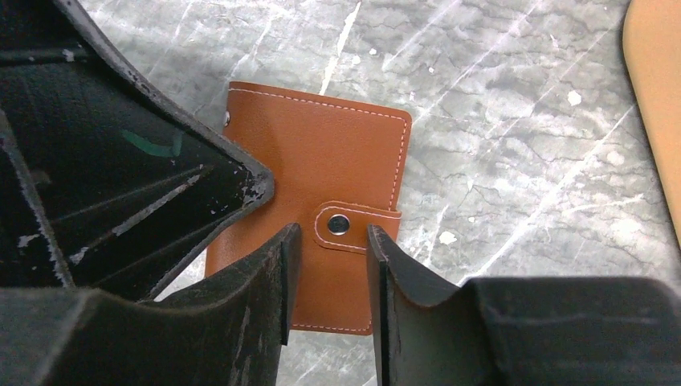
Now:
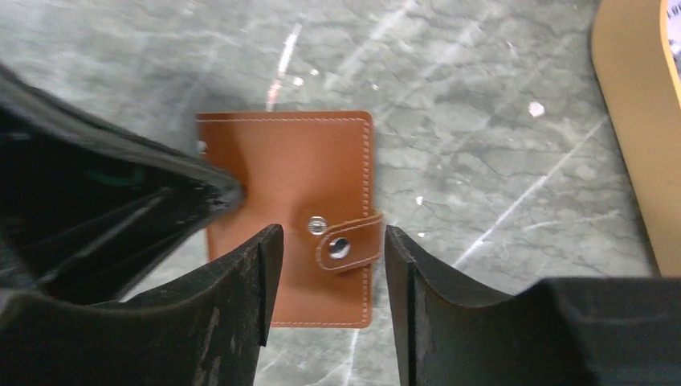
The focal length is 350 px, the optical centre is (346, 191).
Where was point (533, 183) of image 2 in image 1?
[572, 168]
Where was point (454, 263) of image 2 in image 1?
[501, 249]
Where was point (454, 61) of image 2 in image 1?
[504, 49]
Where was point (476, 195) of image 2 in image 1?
[522, 179]
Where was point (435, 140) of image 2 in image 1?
[486, 124]
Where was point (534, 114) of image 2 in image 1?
[572, 103]
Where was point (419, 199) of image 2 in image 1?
[470, 182]
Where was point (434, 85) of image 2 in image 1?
[486, 71]
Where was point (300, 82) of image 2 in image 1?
[358, 61]
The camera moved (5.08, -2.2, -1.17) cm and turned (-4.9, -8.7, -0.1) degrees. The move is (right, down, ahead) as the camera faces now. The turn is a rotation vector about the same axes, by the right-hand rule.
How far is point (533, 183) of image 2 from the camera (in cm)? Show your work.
In image 1: (572, 168)
Lens distortion: small
Without the rotation = (572, 168) rotated by (4.9, 8.7, 0.1) degrees = (659, 133)
Shift in x = 659 − 533 = 126 px
Pixels from centre = 659 − 346 = 313 px
Depth = (focal length × move right − pixels from centre × move ahead) ÷ shift = (350 × 5.08 − 313 × (-1.17)) ÷ 126 = (1778 − (-366.21)) ÷ 126 = 2144.21 ÷ 126 = 17.0 cm
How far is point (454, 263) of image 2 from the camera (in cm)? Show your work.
In image 1: (501, 249)
Lens distortion: small
Without the rotation = (501, 249) rotated by (4.9, 8.7, 0.1) degrees = (567, 222)
Shift in x = 567 − 454 = 113 px
Pixels from centre = 567 − 346 = 221 px
Depth = (focal length × move right − pixels from centre × move ahead) ÷ shift = (350 × 5.08 − 221 × (-1.17)) ÷ 113 = (1778 − (-258.57)) ÷ 113 = 2036.57 ÷ 113 = 18.0 cm
